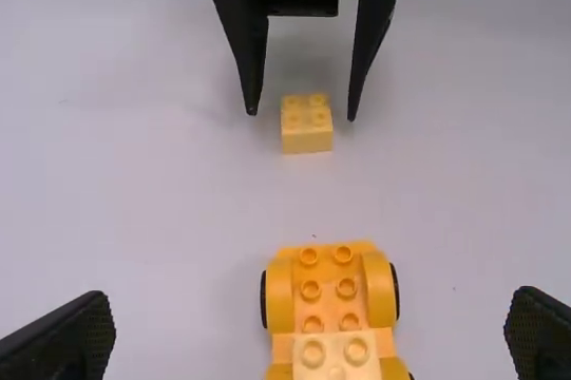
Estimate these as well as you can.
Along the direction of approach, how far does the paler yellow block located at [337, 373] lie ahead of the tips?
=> 3.0 cm in the pointing direction.
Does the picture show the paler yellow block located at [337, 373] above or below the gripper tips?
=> The paler yellow block located at [337, 373] appears below the gripper tips in the picture.
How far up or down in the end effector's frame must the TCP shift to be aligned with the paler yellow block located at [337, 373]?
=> You'd move 6.1 cm down.
